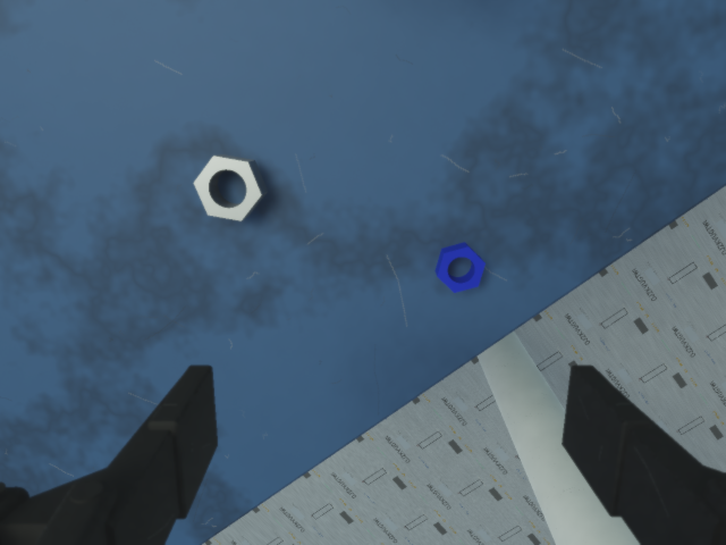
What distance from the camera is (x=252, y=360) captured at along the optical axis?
26.2cm

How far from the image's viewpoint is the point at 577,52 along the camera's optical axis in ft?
0.72

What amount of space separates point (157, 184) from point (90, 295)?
0.07 meters

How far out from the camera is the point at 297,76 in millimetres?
225

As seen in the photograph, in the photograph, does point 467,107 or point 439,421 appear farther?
point 439,421

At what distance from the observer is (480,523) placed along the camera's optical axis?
1.40 m

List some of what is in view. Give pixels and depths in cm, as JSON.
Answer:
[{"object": "nut", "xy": [465, 279], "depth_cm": 24.0}]

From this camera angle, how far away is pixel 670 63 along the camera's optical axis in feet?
0.72

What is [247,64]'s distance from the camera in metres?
0.23

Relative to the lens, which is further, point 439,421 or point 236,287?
point 439,421

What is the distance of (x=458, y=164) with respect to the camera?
0.23m

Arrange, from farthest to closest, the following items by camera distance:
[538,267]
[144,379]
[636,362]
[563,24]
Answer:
[636,362] > [144,379] > [538,267] > [563,24]

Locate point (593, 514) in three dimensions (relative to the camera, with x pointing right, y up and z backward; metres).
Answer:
(0.241, -0.253, -0.548)

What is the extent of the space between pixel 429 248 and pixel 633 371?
1.22 meters

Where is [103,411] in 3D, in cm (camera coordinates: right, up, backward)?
(-13.5, -7.2, -27.3)

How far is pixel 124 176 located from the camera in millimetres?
239

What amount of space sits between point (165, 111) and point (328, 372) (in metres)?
0.14

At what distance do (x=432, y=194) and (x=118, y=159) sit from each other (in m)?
0.14
